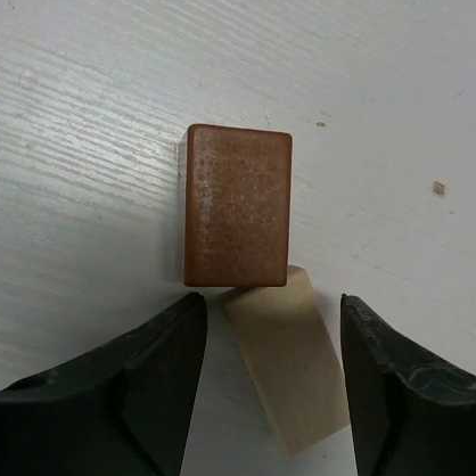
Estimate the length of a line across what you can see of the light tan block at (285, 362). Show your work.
Physical span ≈ 2.9 cm
Endpoints: (250, 377), (331, 344)
Span in the image = √((331 - 250)² + (377 - 344)²) = 87 px
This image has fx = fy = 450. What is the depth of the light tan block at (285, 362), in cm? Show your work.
Distance = focal length · physical span / span in the image = 450 · 2.9 / 87 = 15.0 cm
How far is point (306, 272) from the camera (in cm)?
16.1
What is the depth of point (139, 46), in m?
0.14
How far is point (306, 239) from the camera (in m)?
0.16
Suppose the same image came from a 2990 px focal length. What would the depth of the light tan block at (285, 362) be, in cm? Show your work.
Distance = focal length · physical span / span in the image = 2990 · 2.9 / 87 = 99.7 cm
